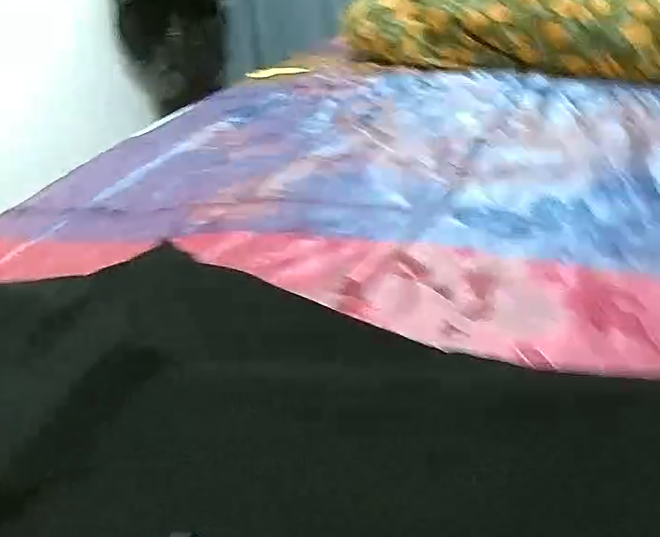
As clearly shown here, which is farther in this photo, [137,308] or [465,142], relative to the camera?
[465,142]

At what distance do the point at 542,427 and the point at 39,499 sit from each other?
8.31 inches

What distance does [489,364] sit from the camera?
23.9 centimetres

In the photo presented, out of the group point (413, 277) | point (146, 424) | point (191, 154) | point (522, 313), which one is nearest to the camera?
point (146, 424)

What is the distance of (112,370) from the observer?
27.6 centimetres

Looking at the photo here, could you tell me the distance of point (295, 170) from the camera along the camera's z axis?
23.27 inches

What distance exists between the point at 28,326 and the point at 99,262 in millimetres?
150

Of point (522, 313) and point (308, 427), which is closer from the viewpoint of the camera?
point (308, 427)

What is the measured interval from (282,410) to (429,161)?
382 millimetres

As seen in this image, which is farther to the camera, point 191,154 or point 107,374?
point 191,154

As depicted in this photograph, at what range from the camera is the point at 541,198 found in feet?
1.476

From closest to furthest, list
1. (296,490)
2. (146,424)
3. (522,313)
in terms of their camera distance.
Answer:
(296,490) → (146,424) → (522,313)

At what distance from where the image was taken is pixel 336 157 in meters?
0.607

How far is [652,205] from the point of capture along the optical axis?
0.424 m

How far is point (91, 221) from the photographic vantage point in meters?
0.589

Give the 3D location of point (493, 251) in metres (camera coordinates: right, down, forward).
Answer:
(0.109, -0.013, 0.374)

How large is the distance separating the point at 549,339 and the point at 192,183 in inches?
17.83

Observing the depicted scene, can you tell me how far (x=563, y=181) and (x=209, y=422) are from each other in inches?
15.36

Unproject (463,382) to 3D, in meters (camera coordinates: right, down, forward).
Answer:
(0.056, 0.047, 0.231)

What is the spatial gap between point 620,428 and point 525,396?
41 millimetres

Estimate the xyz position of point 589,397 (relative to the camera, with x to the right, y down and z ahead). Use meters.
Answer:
(0.103, 0.050, 0.207)

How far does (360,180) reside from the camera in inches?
20.97

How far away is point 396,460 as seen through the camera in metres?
0.198
